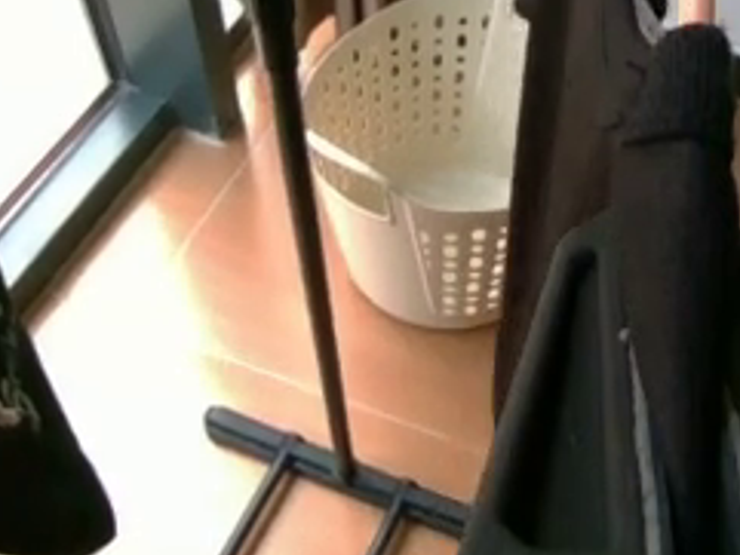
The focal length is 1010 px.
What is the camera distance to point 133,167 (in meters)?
1.648

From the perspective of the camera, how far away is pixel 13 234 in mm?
1529

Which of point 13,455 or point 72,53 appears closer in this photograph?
point 13,455

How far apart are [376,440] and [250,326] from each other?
26.7 cm

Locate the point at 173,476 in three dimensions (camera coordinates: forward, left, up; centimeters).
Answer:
(136.4, 24.4, -25.8)

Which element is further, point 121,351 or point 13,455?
point 121,351

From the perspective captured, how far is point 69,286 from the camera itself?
154.8cm

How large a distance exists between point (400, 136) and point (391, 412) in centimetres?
42.9

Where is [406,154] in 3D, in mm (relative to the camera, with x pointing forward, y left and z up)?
(1565, -62, 190)

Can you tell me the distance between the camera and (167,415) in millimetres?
1417

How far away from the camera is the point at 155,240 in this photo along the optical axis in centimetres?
158.5

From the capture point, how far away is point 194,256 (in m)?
1.568

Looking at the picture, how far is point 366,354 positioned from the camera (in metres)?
1.430

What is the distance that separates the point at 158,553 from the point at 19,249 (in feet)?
1.590

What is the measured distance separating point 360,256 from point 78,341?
43.2 cm

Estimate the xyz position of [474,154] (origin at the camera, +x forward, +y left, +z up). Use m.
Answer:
(1.559, -0.166, 0.192)

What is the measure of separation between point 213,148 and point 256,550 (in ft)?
2.236

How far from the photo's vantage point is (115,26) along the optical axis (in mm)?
1578

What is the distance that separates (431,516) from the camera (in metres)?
1.266

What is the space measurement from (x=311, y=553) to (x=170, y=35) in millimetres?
782

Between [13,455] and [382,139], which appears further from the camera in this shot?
[382,139]
